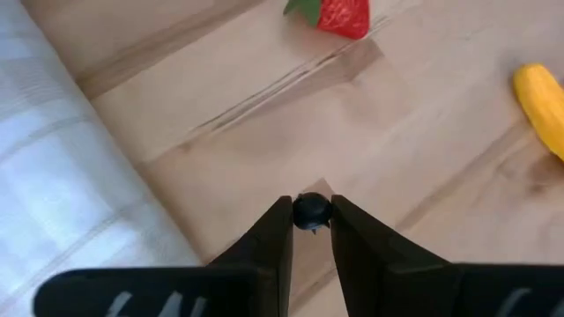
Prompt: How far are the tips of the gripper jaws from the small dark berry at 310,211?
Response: 0.6 centimetres.

